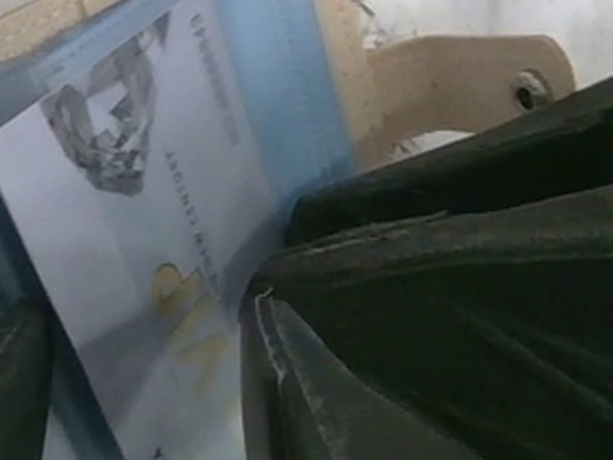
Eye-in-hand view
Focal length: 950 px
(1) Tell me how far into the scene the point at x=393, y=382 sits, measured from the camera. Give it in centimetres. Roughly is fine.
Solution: 16 cm.
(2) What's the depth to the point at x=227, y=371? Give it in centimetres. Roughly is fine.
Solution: 17 cm.
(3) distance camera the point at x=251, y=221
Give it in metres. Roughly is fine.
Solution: 0.17 m.
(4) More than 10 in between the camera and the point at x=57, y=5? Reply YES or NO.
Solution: NO.
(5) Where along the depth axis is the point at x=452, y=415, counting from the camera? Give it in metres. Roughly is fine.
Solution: 0.16 m.
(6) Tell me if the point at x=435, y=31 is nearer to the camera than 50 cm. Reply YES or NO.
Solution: YES.
